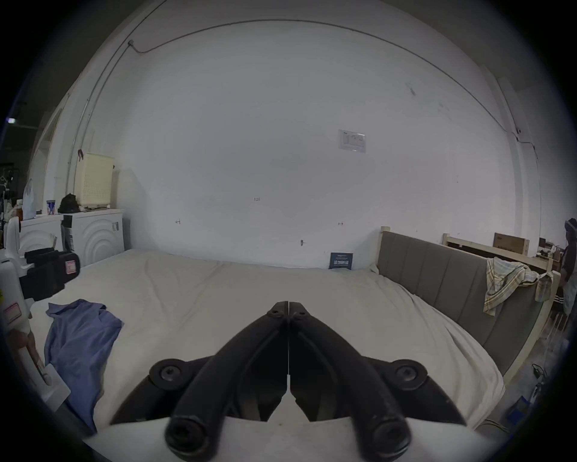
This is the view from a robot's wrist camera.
Query: The spot at [375, 188] is how far from the camera?
Options: 57 centimeters | 118 centimeters | 82 centimeters
Result: 118 centimeters
Query: What's the distance from my viewpoint to the spot at [215, 183]?
Options: 115 centimeters | 76 centimeters
Result: 115 centimeters
Query: Can you see whether the spot at [285, 264] or the spot at [431, 286] is farther from the camera?
Options: the spot at [431, 286] | the spot at [285, 264]
Result: the spot at [285, 264]
Query: Distance of the spot at [394, 114] from camera < 240 centimeters?
Options: Yes | No
Result: Yes
Query: Next: the spot at [408, 180] or the spot at [274, 364], which is closer to the camera?
Options: the spot at [274, 364] | the spot at [408, 180]
Result: the spot at [274, 364]
